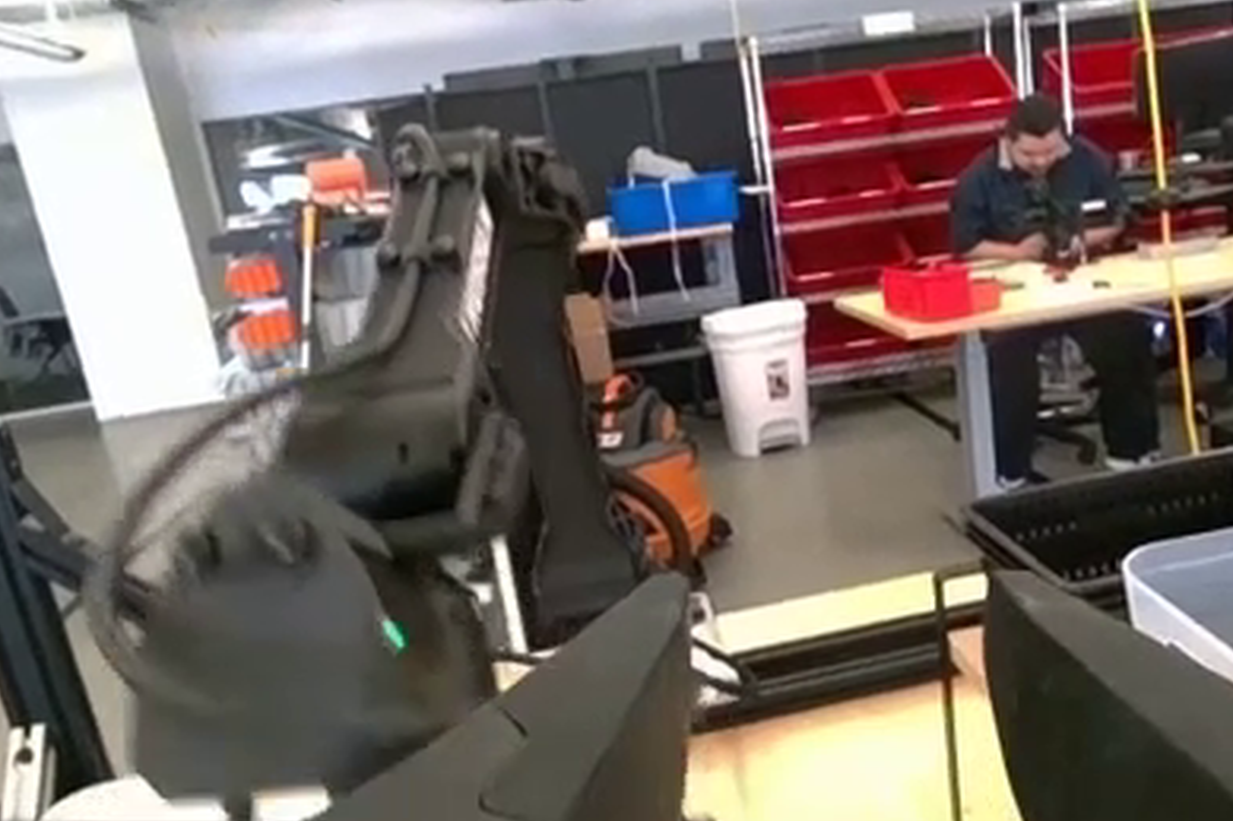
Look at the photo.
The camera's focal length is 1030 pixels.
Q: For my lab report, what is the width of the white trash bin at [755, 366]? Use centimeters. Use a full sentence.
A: Side to side, the width of the white trash bin at [755, 366] is about 34.1 centimeters.
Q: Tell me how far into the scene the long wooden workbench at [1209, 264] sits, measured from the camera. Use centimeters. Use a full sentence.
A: The long wooden workbench at [1209, 264] is at a depth of 267.8 centimeters.
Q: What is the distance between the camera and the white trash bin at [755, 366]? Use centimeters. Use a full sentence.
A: Measured from the camera, the white trash bin at [755, 366] is 389.7 centimeters away.
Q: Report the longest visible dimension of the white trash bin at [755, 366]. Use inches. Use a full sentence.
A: At full length, the white trash bin at [755, 366] measures close to 22.2 inches.
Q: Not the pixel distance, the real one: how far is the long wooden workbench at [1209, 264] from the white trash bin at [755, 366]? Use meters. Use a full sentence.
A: The estimated distance from the white trash bin at [755, 366] to the long wooden workbench at [1209, 264] is 1.699 meters.
